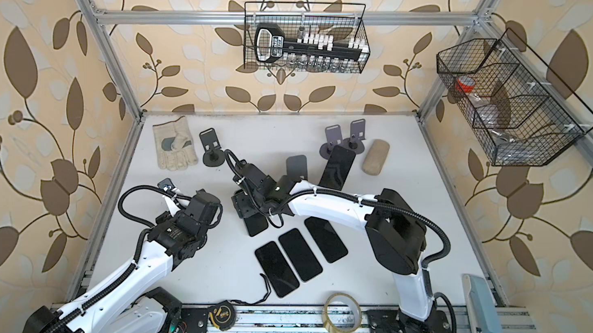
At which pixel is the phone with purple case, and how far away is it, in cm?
(274, 264), 87.0 cm
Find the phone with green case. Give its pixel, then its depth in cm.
(293, 242), 88.9 cm
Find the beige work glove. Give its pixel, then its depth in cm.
(173, 140), 112.5 cm
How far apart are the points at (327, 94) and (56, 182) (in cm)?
95.0
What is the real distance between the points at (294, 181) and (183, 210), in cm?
28.6
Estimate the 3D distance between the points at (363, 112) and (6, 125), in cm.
116.4
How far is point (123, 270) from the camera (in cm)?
49.8
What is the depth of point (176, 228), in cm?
59.7
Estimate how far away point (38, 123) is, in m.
0.737
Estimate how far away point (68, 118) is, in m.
0.845
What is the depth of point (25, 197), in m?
0.698
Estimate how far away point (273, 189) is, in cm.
66.5
